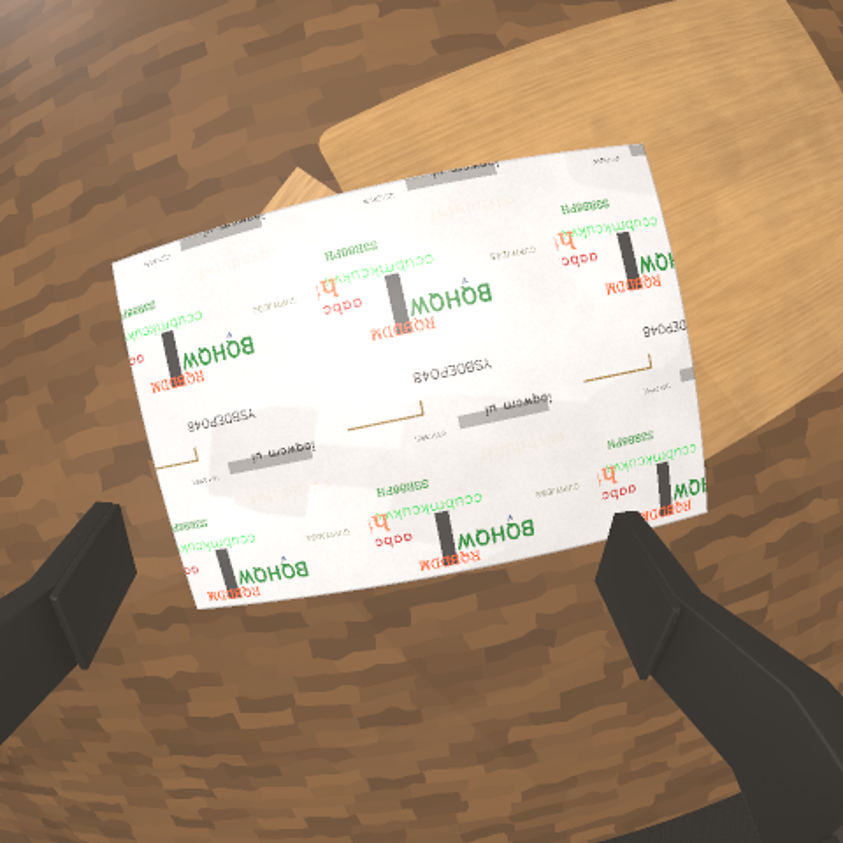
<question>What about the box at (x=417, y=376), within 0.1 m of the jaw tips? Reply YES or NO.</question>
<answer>YES</answer>
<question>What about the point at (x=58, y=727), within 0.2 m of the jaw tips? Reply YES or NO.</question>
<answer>NO</answer>
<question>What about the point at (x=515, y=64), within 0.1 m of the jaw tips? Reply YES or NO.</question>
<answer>NO</answer>
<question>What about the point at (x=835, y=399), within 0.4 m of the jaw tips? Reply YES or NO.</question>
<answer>YES</answer>
